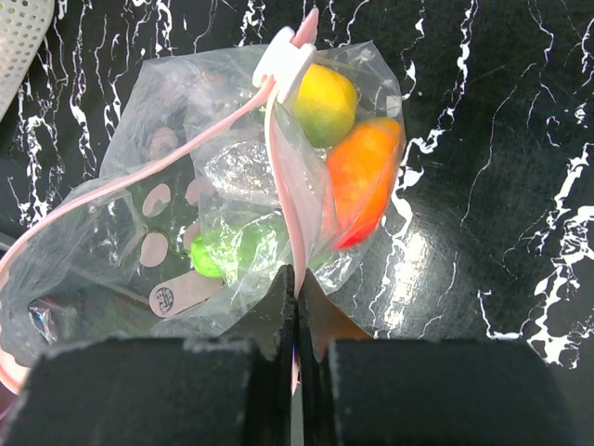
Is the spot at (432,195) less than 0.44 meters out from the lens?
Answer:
Yes
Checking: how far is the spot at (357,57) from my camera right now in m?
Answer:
0.306 meters
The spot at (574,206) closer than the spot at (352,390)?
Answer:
No
